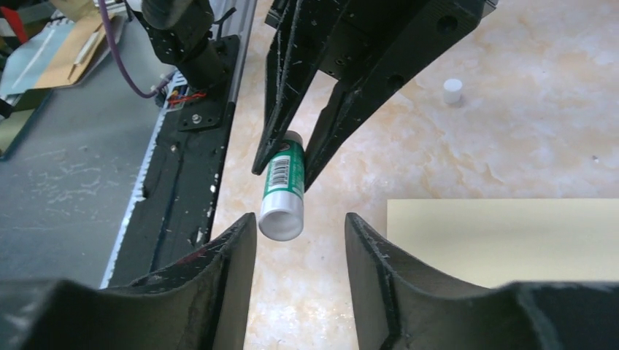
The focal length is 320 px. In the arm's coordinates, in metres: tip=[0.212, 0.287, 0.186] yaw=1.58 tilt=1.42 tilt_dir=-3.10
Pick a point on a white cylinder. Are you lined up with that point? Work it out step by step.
White cylinder: at (280, 222)
Where the gripper would land if lowered vertically: (301, 220)
Offset right in the image ≈ -0.005 m
Offset up in the image ≈ -0.008 m
Image right, in the arm's axes = (cos(yaw), sin(yaw)) = (cos(1.58), sin(1.58)) = (-0.009, 1.000)
Image up, in the arm's axes = (-sin(yaw), cos(yaw)) = (-1.000, -0.009)
Move = offset right · image right + offset up · image up = -0.005 · (-0.009, 1.000) + (-0.008) · (-1.000, -0.009) = (0.008, -0.005) m
New position = tip + move = (0.212, 0.287) + (0.008, -0.005) = (0.220, 0.282) m
Length of the move = √(0.008² + (-0.005)²) = 0.009 m
Lined up (within 0.02 m)? 0.009 < 0.02, so yes
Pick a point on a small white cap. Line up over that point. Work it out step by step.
Small white cap: at (452, 87)
Where the gripper would land if lowered vertically: (301, 220)
Offset right in the image ≈ 0.135 m
Offset up in the image ≈ 0.210 m
Image right, in the arm's axes = (cos(yaw), sin(yaw)) = (cos(1.58), sin(1.58)) = (-0.009, 1.000)
Image up, in the arm's axes = (-sin(yaw), cos(yaw)) = (-1.000, -0.009)
Move = offset right · image right + offset up · image up = 0.135 · (-0.009, 1.000) + 0.210 · (-1.000, -0.009) = (-0.211, 0.133) m
New position = tip + move = (0.212, 0.287) + (-0.211, 0.133) = (0.001, 0.420) m
Length of the move = √((-0.211)² + 0.133²) = 0.249 m
Lined up to begin with (within 0.02 m)? 0.249 ≥ 0.02, so no
